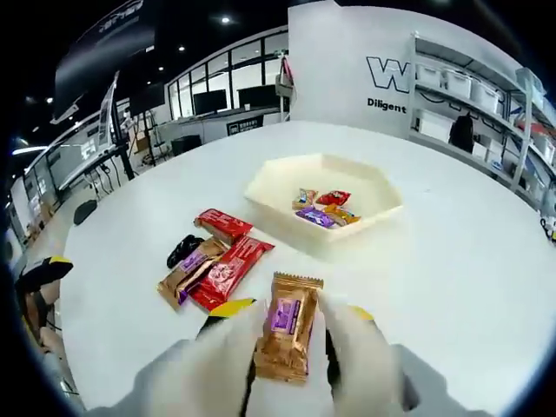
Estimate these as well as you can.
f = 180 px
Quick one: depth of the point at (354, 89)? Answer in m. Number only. 1.82
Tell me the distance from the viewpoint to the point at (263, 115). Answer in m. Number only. 2.03
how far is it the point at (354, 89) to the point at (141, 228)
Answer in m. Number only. 2.57
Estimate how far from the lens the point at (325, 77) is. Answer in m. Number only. 1.86
